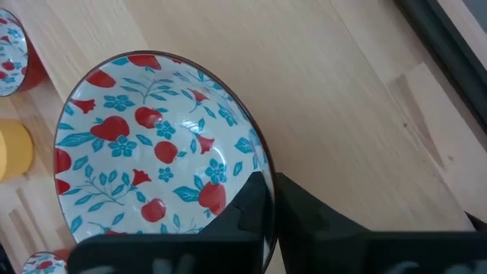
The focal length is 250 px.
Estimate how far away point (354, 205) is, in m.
0.139
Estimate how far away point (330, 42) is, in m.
0.134
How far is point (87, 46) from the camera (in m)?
0.182
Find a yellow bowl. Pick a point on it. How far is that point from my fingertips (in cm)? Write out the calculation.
Where the fingertips would meet: at (268, 181), depth ≈ 10.9 cm
Yellow bowl: at (16, 141), depth ≈ 38.2 cm
Ahead = object depth - fingertip depth = 38.2 - 10.9 = 27.3 cm
Right of the fingertips ≈ -36.8 cm
Down from the fingertips ≈ -1.5 cm
Distance = √(ahead² + right² + down²) = √(27.3² + (-36.8)² + (-1.5)²) = 45.8 cm
